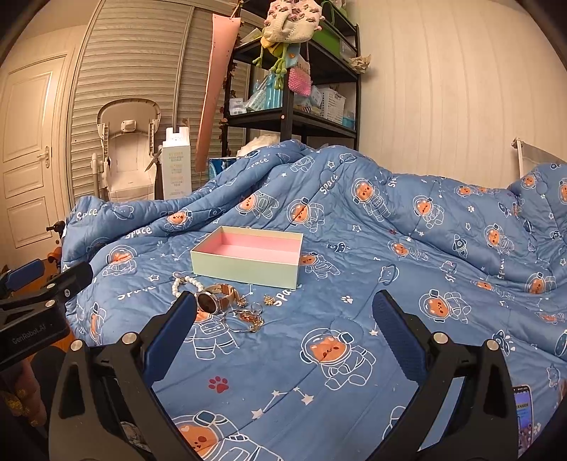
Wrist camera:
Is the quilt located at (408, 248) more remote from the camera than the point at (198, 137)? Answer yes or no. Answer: no
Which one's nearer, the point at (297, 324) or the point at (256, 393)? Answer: The point at (256, 393) is in front.
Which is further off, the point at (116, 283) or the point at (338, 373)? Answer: The point at (116, 283) is the farther one.
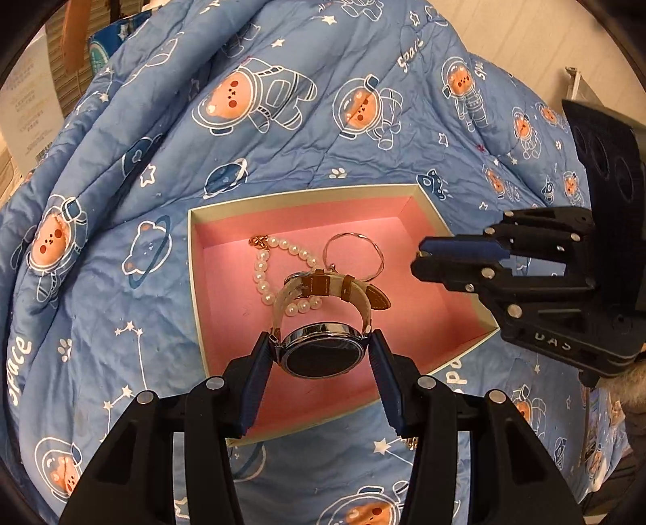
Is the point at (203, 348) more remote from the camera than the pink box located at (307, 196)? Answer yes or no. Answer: no
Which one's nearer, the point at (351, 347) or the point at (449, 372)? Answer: The point at (351, 347) is in front.
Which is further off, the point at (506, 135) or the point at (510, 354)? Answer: The point at (506, 135) is the farther one.
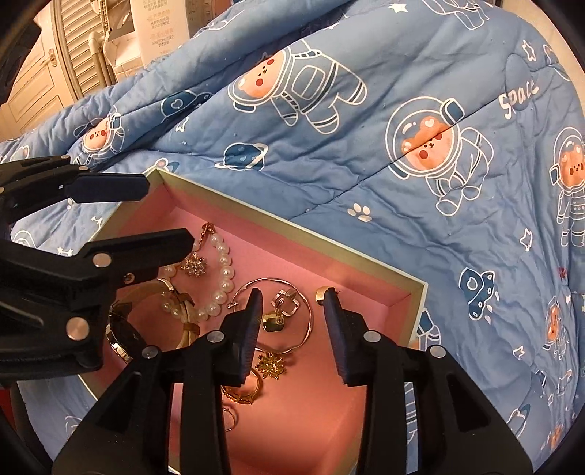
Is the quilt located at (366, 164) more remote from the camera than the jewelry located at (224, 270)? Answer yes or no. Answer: yes
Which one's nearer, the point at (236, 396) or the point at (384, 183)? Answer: The point at (236, 396) is in front.
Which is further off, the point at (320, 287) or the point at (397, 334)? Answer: The point at (320, 287) is the farther one.
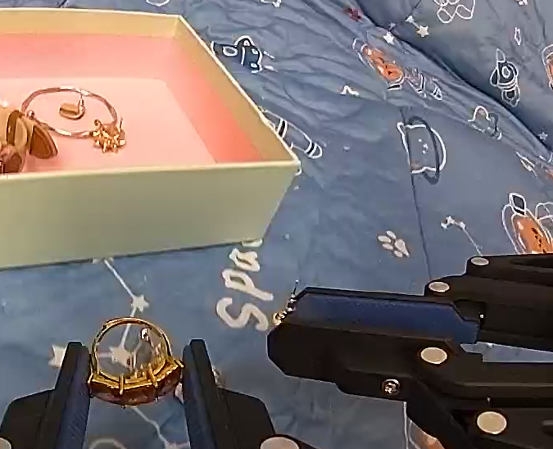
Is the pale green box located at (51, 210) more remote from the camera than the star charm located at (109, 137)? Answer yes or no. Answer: no
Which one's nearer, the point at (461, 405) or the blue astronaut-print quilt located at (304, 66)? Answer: The point at (461, 405) is in front.
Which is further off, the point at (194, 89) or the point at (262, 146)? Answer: The point at (194, 89) is the farther one.
